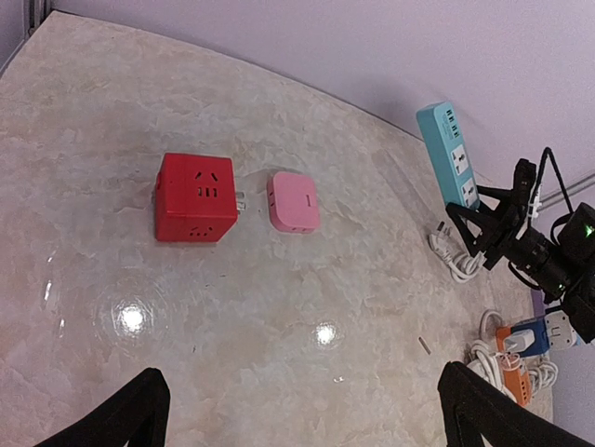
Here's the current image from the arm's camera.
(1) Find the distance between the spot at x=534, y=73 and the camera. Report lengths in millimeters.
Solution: approximately 405 millimeters
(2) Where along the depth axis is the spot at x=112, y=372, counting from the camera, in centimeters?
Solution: approximately 21.4 centimeters
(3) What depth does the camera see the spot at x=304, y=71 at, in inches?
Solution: approximately 17.7 inches
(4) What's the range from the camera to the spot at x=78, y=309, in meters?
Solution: approximately 0.218 meters
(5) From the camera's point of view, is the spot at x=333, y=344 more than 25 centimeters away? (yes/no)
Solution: yes
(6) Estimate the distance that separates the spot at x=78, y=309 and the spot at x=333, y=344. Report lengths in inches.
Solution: approximately 9.7 inches
